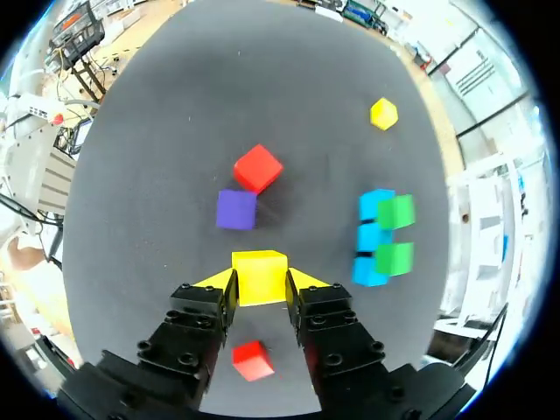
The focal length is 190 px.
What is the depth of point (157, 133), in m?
0.171
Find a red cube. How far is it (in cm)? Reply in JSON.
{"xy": [257, 168], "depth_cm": 15.2}
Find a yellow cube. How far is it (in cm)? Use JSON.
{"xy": [383, 115], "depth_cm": 21.2}
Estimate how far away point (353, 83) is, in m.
0.239
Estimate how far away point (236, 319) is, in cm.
15.6
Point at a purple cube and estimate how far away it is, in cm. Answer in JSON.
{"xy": [236, 205], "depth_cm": 14.4}
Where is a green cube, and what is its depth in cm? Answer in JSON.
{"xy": [394, 257], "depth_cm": 13.7}
